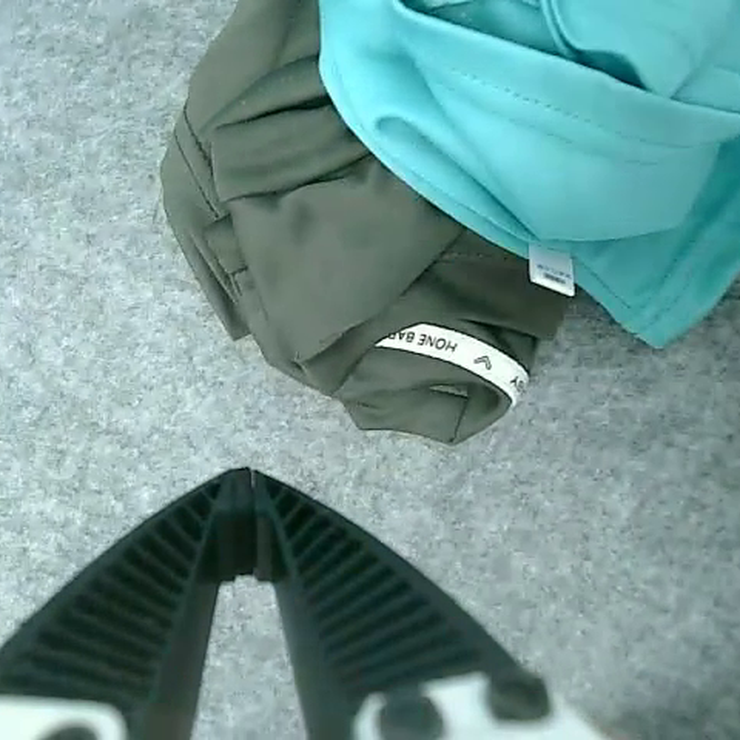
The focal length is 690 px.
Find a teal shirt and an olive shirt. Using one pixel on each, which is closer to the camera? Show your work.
Teal shirt: pixel (541, 108), depth ≈ 16.5 cm
Olive shirt: pixel (310, 248), depth ≈ 19.9 cm
Comparison: 16.5 < 19.9
Closer: teal shirt
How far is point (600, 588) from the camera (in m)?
0.24
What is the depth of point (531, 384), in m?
0.24
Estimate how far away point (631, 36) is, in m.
0.16
